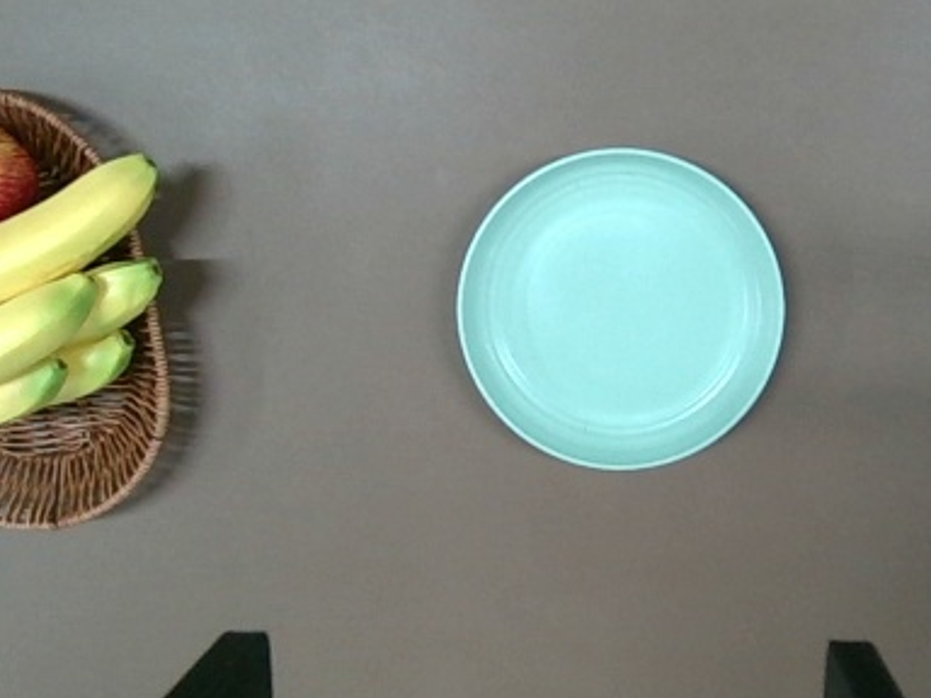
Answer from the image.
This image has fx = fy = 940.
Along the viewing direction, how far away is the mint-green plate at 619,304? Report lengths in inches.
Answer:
23.4 inches
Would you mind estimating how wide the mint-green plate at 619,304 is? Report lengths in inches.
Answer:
7.8 inches
